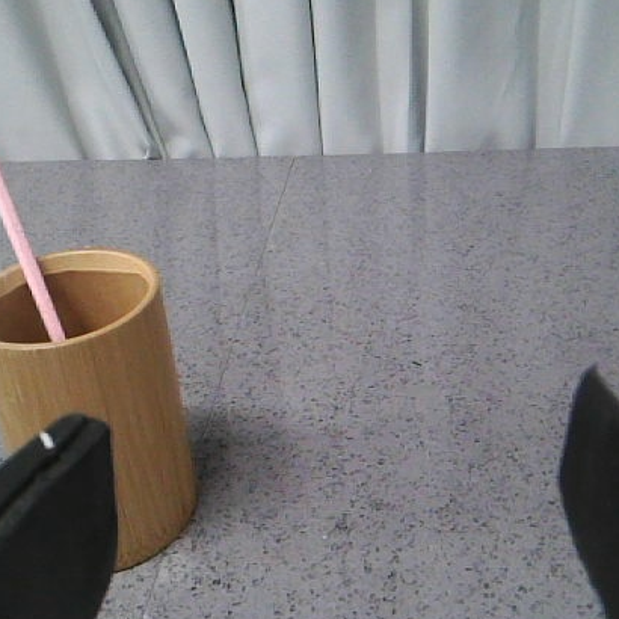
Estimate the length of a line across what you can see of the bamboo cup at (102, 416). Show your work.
True span: about 14.9 cm
Edges: (44, 257), (153, 554)
Apparent span = sqrt((153 - 44)^2 + (554 - 257)^2) = 316 px
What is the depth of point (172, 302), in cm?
55.7
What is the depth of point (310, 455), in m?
0.409
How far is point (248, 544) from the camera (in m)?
0.359
